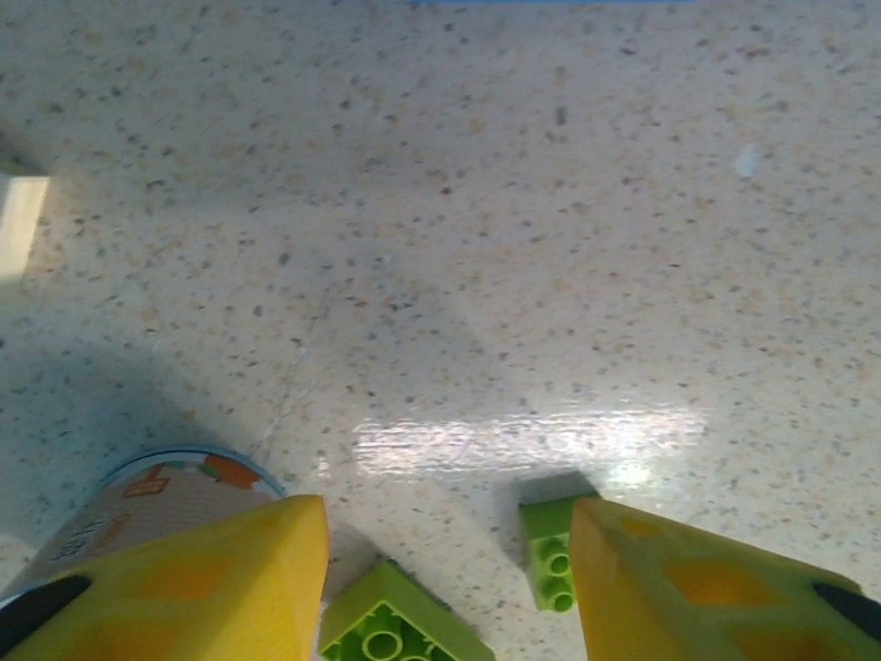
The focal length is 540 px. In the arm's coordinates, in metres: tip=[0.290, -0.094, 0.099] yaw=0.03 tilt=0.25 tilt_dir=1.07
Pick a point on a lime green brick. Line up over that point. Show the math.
Lime green brick: at (545, 522)
Where the gripper would land: (414, 366)
Error right in the picture ≈ 0.044 m
Error up in the picture ≈ -0.056 m
Picture right, in the arm's axes = (cos(yaw), sin(yaw)) = (cos(0.03), sin(0.03)) = (1.000, 0.030)
Picture up, in the arm's axes = (-sin(yaw), cos(yaw)) = (-0.030, 1.000)
Move = error right · picture right + error up · picture up = 0.044 · (1.000, 0.030) + (-0.056) · (-0.030, 1.000) = (0.046, -0.055) m
New position = tip + move = (0.290, -0.094) + (0.046, -0.055) = (0.336, -0.149) m
Distance to move = √(0.046² + (-0.055)²) = 0.072 m
Lined up before moving (within 0.02 m)? 0.072 ≥ 0.02, so no
